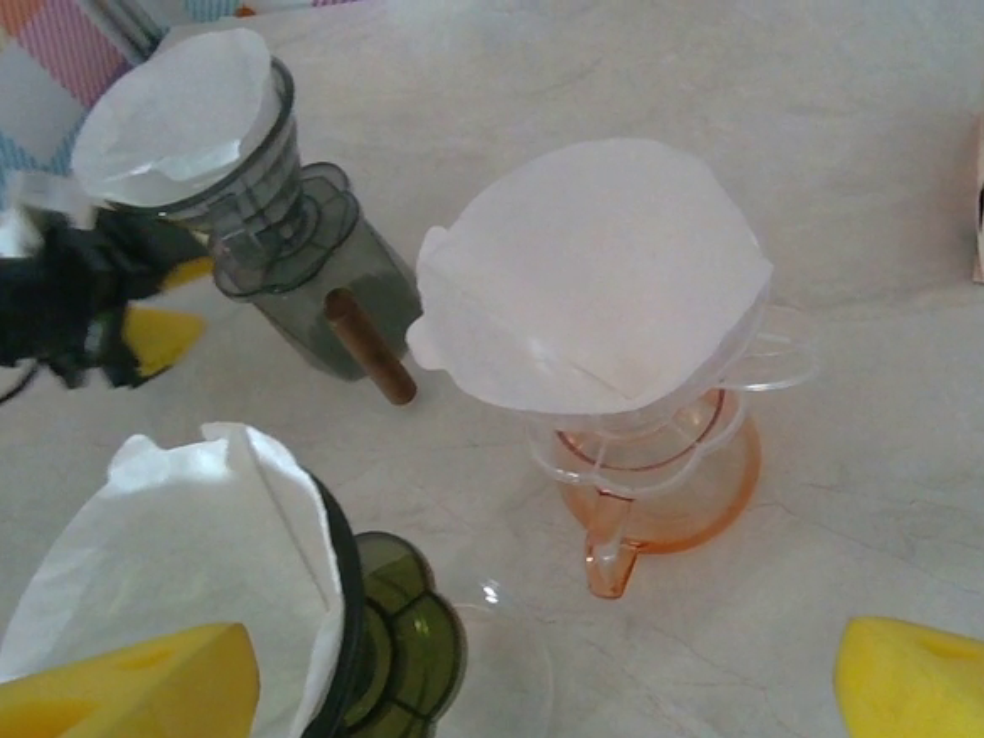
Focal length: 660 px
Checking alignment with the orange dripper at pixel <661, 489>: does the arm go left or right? right
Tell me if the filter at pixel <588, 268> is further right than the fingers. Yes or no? yes
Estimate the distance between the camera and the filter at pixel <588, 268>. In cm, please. 22.6 centimetres
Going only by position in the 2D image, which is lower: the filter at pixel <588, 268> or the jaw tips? the jaw tips
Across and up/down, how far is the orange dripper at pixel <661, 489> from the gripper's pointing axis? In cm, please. 4.8 centimetres to the right / 7.0 centimetres down
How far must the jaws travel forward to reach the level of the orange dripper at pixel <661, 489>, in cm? 14.9 centimetres
